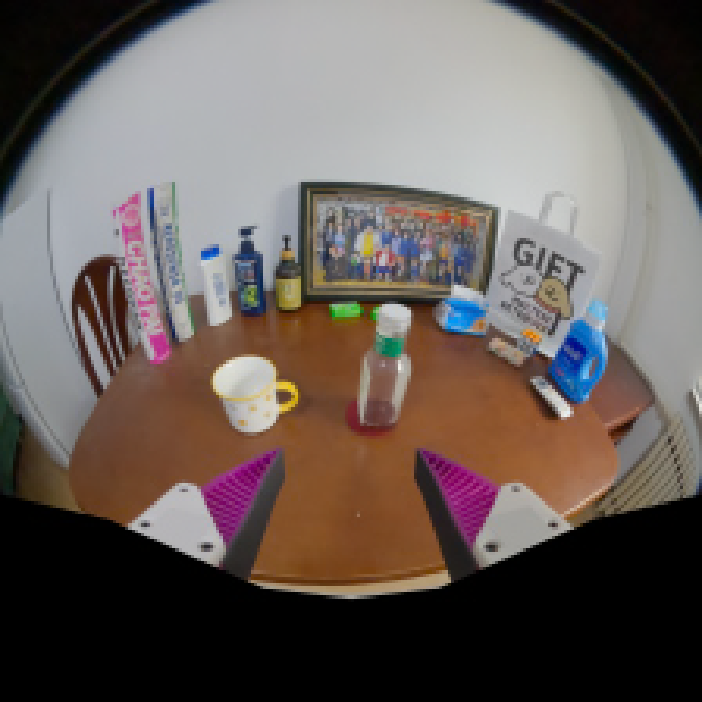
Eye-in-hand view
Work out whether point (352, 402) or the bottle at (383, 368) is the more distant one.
point (352, 402)

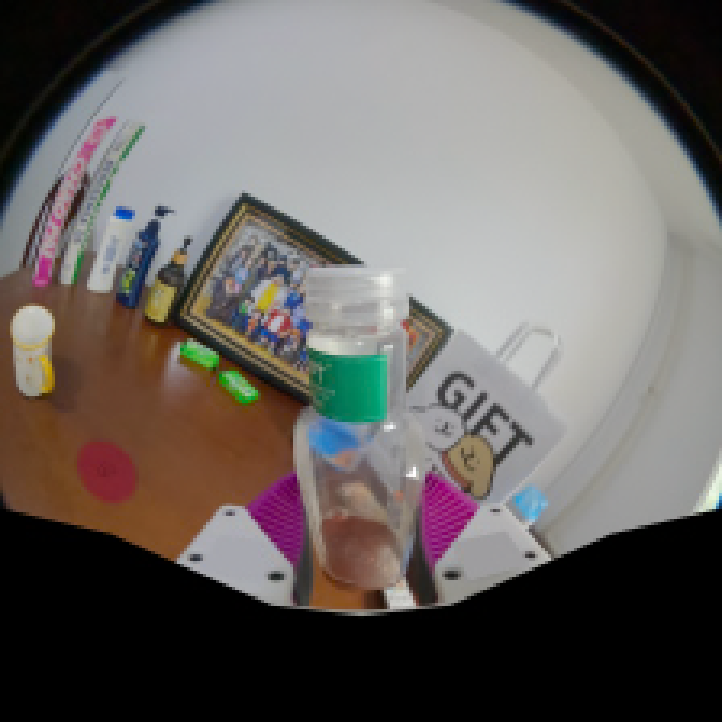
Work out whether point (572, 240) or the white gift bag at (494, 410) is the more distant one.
point (572, 240)

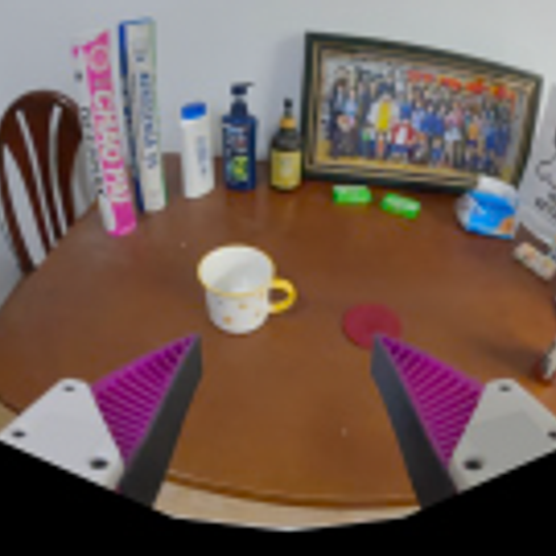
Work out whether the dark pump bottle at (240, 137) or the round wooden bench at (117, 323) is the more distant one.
dark pump bottle

